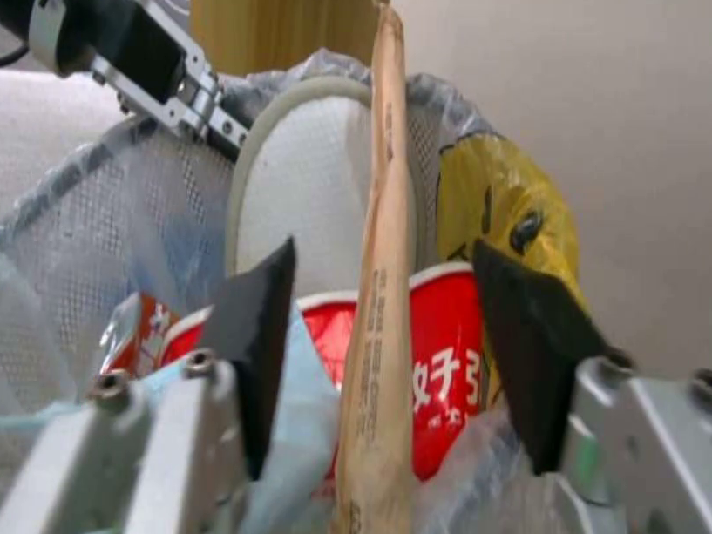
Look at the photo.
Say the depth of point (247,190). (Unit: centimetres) That's 19 cm.
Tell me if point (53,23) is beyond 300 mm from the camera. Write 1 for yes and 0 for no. 0
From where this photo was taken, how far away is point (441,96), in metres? It's roughly 0.18 m from the lens.
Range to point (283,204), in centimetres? Depth: 18 cm.
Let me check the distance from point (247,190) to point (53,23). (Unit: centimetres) approx 12 cm
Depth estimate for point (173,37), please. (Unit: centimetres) About 21 cm from the camera.
